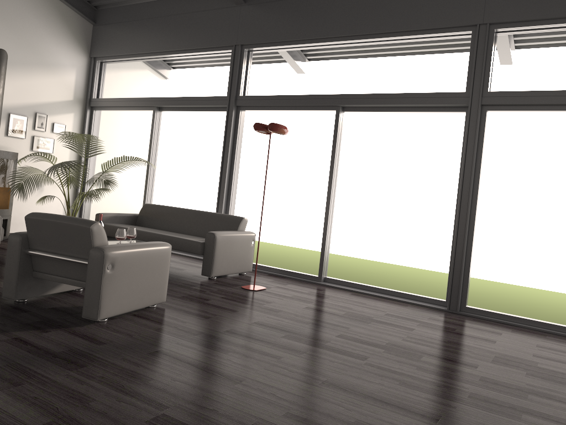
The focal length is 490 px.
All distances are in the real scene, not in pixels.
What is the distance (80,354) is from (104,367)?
252mm

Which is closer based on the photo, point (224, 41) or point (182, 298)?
point (182, 298)

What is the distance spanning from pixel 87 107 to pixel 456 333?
277 inches

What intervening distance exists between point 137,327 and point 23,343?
2.49 feet

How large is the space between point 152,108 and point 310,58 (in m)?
2.83

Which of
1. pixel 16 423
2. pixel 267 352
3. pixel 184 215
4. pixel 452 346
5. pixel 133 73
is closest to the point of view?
pixel 16 423

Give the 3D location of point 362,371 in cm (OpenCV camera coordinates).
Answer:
(50, 111, 306)

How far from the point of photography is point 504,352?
3.84 metres

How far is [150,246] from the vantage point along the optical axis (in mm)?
3892

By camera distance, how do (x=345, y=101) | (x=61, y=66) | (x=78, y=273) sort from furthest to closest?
(x=61, y=66)
(x=345, y=101)
(x=78, y=273)

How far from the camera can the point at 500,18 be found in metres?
5.09

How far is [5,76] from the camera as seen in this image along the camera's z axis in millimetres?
6799

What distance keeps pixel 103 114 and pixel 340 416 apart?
25.7 feet

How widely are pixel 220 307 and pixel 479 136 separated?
3.22 meters

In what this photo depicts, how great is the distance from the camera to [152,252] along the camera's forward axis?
12.8ft

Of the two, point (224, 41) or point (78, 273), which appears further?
point (224, 41)

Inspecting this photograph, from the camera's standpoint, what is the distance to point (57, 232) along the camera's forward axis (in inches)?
142

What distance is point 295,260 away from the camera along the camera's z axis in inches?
314

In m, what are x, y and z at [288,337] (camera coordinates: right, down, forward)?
(0.04, 1.06, 3.63)

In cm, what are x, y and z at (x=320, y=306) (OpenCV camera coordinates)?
(37, 110, 480)

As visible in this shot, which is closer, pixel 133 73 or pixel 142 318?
pixel 142 318

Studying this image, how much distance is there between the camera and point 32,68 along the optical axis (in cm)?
771

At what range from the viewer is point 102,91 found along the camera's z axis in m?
8.67
